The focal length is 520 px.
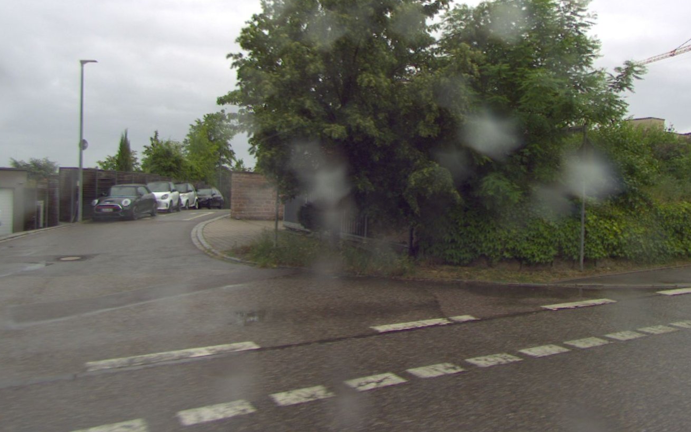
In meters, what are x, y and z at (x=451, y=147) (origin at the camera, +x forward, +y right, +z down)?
(10.06, 2.06, -1.29)

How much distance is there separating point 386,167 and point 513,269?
3.15m

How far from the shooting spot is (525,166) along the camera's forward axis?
37.7ft

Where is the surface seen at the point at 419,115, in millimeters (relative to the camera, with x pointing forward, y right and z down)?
(9453, 1362, -1769)

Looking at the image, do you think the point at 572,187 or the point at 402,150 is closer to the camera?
the point at 402,150

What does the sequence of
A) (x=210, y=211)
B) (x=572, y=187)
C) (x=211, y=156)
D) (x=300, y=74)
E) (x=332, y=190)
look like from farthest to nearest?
(x=211, y=156) → (x=210, y=211) → (x=332, y=190) → (x=572, y=187) → (x=300, y=74)

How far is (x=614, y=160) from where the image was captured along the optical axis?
11530mm

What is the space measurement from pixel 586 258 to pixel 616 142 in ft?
11.3

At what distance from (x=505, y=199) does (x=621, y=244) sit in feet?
10.3

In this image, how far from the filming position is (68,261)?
10.0 metres

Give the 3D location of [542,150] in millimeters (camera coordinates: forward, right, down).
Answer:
(11725, 4437, -1418)

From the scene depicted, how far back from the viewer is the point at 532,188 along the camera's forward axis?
11.0m

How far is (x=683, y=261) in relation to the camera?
11.9 m

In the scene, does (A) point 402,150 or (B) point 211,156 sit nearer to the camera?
(A) point 402,150

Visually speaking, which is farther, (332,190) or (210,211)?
(210,211)

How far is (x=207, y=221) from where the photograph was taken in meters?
17.6

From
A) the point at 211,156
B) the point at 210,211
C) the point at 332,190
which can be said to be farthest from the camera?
the point at 211,156

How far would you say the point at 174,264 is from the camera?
970 cm

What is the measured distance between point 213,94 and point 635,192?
23.6 m

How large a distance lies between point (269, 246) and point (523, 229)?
17.4 feet

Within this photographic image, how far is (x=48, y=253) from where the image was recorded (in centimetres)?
1122

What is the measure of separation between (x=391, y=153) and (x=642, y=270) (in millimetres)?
6039

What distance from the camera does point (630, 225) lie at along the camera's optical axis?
38.0 feet
